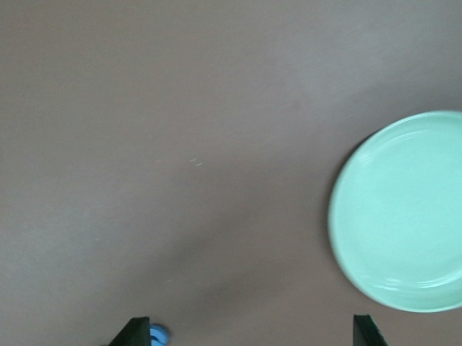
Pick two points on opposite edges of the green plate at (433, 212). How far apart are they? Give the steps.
Physical size ≈ 19.9 cm
Edges: (434, 111), (434, 311)
Apparent size = 311 − 111 = 200 px
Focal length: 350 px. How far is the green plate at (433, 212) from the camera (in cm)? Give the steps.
Distance = focal length × physical size ÷ apparent size = 350 × 19.9 ÷ 200 = 34.8 cm
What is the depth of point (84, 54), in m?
0.331
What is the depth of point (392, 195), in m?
0.351
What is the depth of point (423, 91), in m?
0.338
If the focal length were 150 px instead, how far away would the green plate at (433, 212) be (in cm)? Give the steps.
Distance = focal length × physical size ÷ apparent size = 150 × 19.9 ÷ 200 = 14.9 cm
